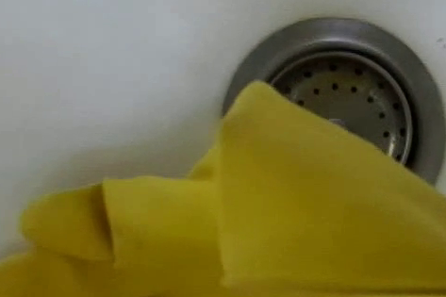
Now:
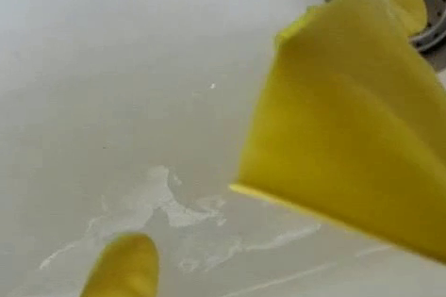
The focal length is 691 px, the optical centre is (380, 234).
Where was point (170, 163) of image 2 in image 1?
out of view
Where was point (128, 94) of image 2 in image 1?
out of view
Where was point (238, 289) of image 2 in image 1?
out of view
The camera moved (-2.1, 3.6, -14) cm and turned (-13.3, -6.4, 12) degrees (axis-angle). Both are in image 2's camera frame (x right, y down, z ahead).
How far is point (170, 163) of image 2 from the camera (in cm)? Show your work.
Same point in image 1: out of view, so can't triangulate
Estimated depth ≈ 48.3 cm
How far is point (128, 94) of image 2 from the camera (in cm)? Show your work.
Same point in image 1: out of view, so can't triangulate
Estimated depth ≈ 46.6 cm
